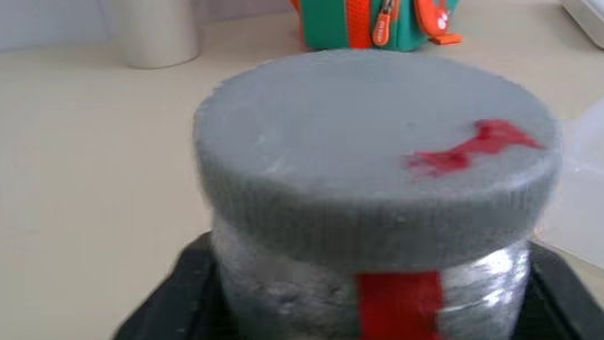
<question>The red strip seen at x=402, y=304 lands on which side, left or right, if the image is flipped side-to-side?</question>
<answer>left</answer>
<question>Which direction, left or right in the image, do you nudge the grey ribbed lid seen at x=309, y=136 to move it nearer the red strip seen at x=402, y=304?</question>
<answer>right</answer>
